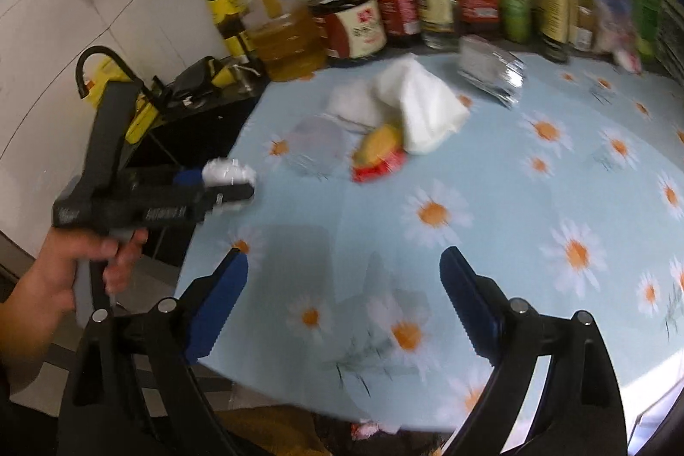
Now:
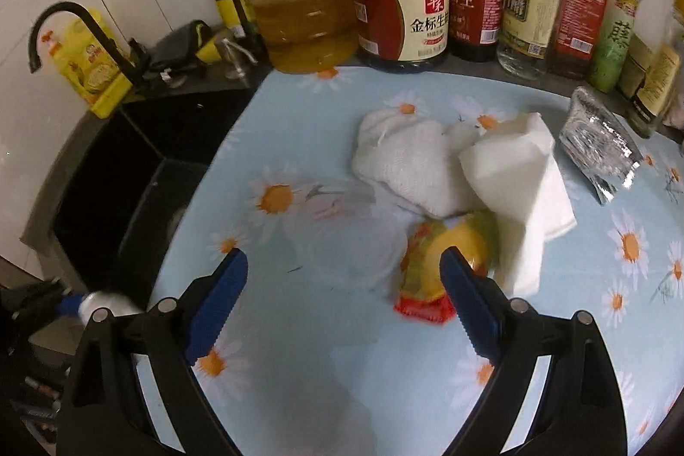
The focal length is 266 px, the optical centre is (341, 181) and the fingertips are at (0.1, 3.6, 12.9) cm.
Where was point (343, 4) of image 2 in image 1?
[310, 29]
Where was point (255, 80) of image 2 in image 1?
[259, 91]
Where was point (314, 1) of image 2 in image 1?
[291, 30]
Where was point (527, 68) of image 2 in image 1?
[446, 41]
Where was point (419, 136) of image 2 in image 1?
[354, 87]
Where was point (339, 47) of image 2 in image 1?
[314, 58]
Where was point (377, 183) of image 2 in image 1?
[336, 118]
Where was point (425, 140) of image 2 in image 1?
[358, 88]
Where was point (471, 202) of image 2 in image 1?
[390, 114]
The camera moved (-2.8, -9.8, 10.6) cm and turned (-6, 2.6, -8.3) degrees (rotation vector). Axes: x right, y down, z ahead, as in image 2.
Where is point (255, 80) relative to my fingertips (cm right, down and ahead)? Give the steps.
Match in image 1: (259, 91)
Lens distortion: too large to triangulate
Depth by eye ~ 29.5 cm
Right of the camera ~ -10.4 cm
Down from the camera ~ -12.3 cm
Offset = (right, down, depth) - fingertips = (-10.4, -12.3, 29.5) - (0.1, 3.6, 12.9) = (-10.5, -15.9, 16.6) cm
Would closing now pinch that exact spot? no
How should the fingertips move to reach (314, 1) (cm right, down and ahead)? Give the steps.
Match in image 1: (291, 30)
Lens distortion: too large to triangulate
Depth by eye ~ 21.6 cm
Right of the camera ~ -2.6 cm
Down from the camera ~ -17.6 cm
Offset = (right, down, depth) - fingertips = (-2.6, -17.6, 21.6) - (0.1, 3.6, 12.9) = (-2.7, -21.2, 8.7) cm
Would closing now pinch that exact spot? no
